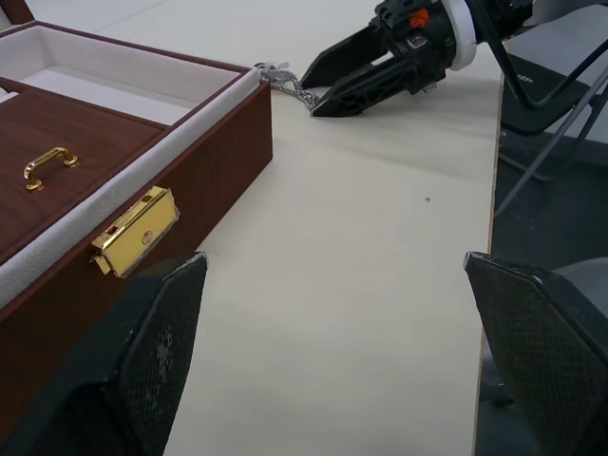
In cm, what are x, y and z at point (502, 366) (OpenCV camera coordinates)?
(4.5, 3.2, 8.4)

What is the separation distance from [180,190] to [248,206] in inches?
2.13

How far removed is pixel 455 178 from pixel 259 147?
0.390 ft

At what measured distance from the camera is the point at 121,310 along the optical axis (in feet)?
0.217

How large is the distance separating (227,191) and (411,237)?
0.097 metres

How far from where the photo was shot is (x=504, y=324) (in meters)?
0.083

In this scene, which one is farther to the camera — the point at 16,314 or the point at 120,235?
the point at 120,235

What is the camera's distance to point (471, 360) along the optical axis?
145 mm

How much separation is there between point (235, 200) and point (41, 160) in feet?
0.313

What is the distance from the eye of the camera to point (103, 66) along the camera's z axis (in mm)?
227

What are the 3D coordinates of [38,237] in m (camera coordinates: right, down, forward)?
(-0.078, 0.003, 0.108)

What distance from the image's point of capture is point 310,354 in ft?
0.477

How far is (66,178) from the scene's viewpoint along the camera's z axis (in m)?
0.126

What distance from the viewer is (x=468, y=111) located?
10.95 inches

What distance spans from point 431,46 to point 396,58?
0.078 ft

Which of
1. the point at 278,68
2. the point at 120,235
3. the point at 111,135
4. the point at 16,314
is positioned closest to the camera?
the point at 16,314

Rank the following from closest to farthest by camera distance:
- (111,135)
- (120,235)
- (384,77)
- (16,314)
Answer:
(16,314)
(120,235)
(111,135)
(384,77)

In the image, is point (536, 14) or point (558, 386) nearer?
point (558, 386)

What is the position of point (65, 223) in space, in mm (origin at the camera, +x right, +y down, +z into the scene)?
(-74, -1, 113)

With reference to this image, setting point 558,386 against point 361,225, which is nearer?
point 558,386

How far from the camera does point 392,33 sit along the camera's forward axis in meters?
0.259

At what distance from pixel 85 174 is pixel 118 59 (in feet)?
0.414

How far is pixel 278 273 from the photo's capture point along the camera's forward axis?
173mm
